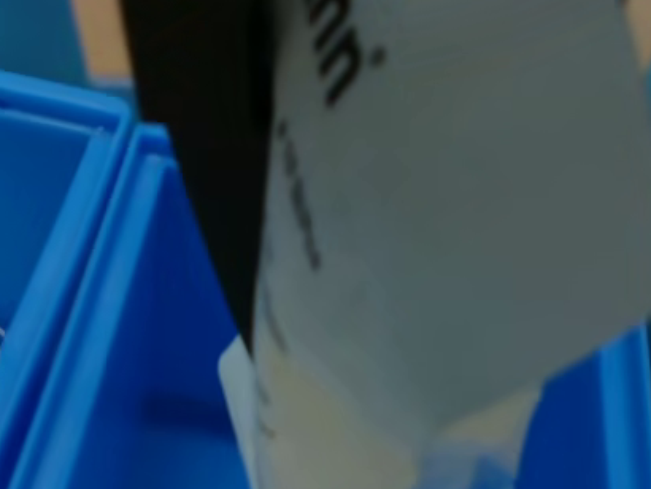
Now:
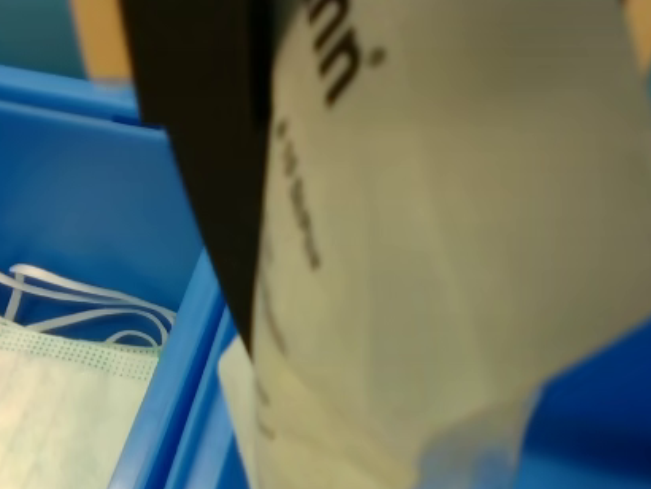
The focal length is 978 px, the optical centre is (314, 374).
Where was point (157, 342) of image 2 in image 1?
out of view
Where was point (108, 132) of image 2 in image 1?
out of view
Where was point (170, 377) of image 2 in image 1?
[27, 341]
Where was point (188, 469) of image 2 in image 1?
[48, 431]
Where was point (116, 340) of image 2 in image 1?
out of view
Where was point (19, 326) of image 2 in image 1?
out of view
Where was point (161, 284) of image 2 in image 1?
out of view
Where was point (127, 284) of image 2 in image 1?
out of view
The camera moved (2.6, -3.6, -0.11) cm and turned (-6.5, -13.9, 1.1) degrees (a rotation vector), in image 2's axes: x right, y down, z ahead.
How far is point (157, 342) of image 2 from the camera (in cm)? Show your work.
Match in image 1: out of view, so can't triangulate
Depth ~ 40.5 cm
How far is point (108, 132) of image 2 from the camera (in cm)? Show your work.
Match in image 1: out of view, so can't triangulate
Depth ~ 30.1 cm
